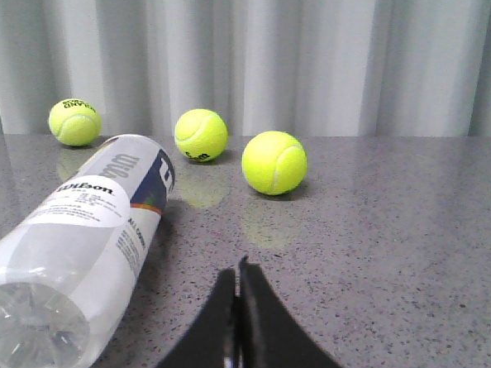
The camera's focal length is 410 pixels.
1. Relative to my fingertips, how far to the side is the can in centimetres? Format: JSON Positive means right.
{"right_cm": -8.0}
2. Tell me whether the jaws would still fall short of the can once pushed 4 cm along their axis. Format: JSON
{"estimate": true}
